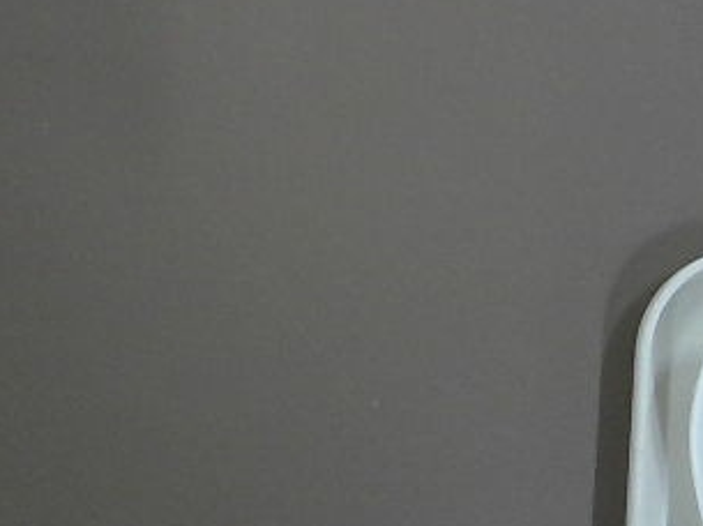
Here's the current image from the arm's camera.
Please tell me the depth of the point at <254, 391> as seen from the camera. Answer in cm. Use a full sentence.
The point at <254, 391> lies at roughly 32.7 centimetres from the camera.

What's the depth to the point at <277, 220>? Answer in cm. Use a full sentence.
The distance from the camera to the point at <277, 220> is 32.4 centimetres.

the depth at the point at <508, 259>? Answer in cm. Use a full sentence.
The camera sees the point at <508, 259> at a depth of 33.1 centimetres.

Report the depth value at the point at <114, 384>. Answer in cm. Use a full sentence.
Measured from the camera, the point at <114, 384> is 32.3 centimetres away.

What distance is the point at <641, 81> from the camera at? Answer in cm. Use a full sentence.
From the lens, the point at <641, 81> is about 33.2 centimetres away.

